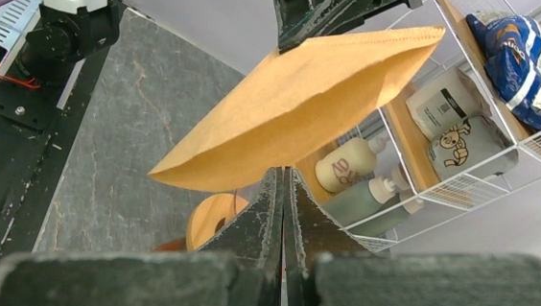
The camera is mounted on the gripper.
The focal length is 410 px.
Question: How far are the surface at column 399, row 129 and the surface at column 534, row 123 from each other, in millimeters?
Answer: ~201 millimeters

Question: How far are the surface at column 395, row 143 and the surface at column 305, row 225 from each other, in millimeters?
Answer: ~607 millimeters

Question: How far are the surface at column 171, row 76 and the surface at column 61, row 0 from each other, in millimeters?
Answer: ~297 millimeters

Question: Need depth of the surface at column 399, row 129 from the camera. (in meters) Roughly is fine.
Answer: ~0.68 meters

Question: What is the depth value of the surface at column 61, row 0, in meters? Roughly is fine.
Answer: ~0.47 meters

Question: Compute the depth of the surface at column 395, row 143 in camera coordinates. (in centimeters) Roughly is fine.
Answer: ~67 centimeters

